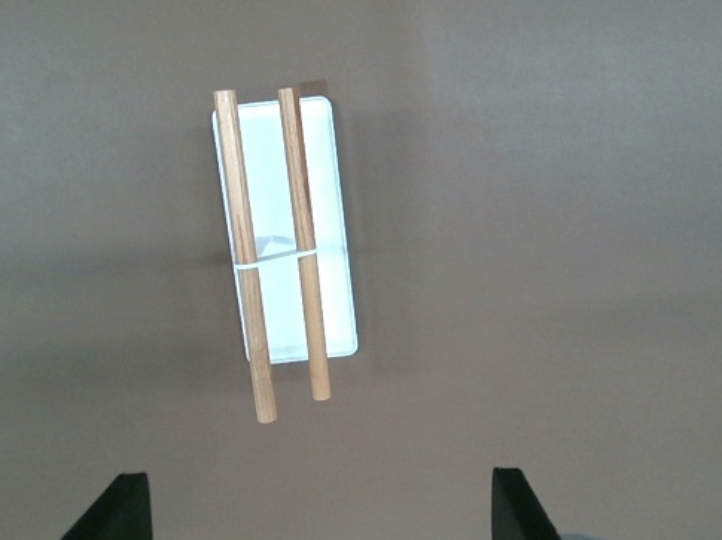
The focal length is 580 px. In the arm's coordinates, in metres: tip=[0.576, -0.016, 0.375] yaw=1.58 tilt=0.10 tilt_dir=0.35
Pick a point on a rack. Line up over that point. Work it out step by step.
Rack: at (334, 182)
Going straight down, the gripper lands at: (335, 255)
Error right in the picture ≈ 0.002 m
Error up in the picture ≈ 0.067 m
Picture right, in the arm's axes = (cos(yaw), sin(yaw)) = (cos(1.58), sin(1.58)) = (-0.009, 1.000)
Picture up, in the arm's axes = (-sin(yaw), cos(yaw)) = (-1.000, -0.009)
Move = error right * picture right + error up * picture up = 0.002 * (-0.009, 1.000) + 0.067 * (-1.000, -0.009) = (-0.067, 0.001) m
Target = tip + move = (0.576, -0.016) + (-0.067, 0.001) = (0.509, -0.015) m
Distance to move = sqrt((-0.067)^2 + 0.001^2) = 0.067 m
Already lined up (within 0.02 m)? 0.067 >= 0.02, so no
